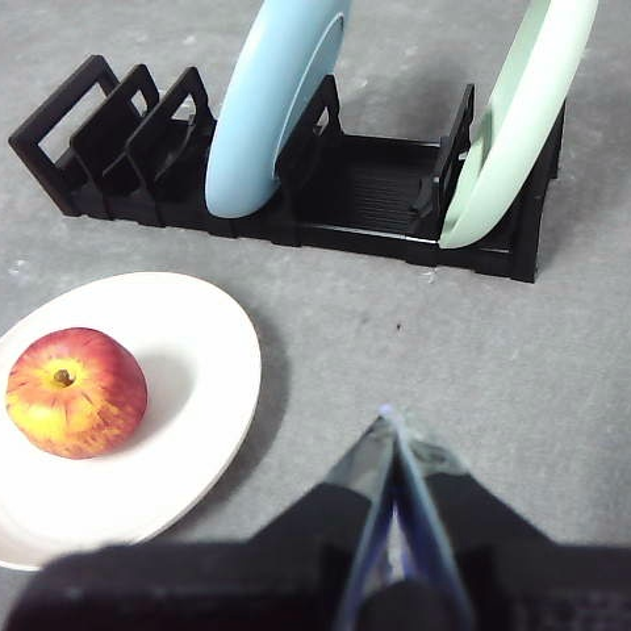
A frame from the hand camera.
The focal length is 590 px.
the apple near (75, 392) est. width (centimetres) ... 7
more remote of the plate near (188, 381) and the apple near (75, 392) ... plate
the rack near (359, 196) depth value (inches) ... 19
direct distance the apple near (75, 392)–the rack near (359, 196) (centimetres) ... 25
